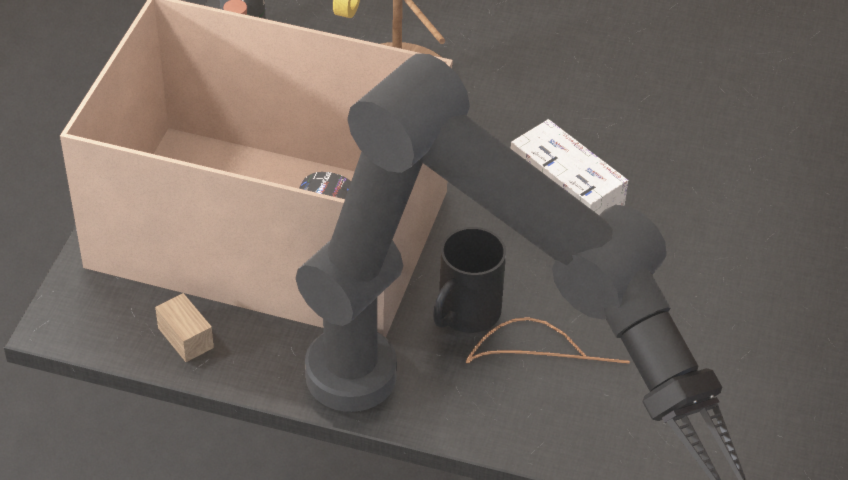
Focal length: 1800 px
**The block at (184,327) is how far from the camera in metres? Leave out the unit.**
2.06

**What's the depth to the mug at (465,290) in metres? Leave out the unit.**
2.06

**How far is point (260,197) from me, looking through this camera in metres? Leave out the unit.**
1.98

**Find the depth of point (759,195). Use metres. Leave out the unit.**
2.28

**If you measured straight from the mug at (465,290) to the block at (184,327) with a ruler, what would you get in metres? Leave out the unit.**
0.32

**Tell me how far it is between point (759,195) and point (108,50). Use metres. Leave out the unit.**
1.72

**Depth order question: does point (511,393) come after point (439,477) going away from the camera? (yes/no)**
no

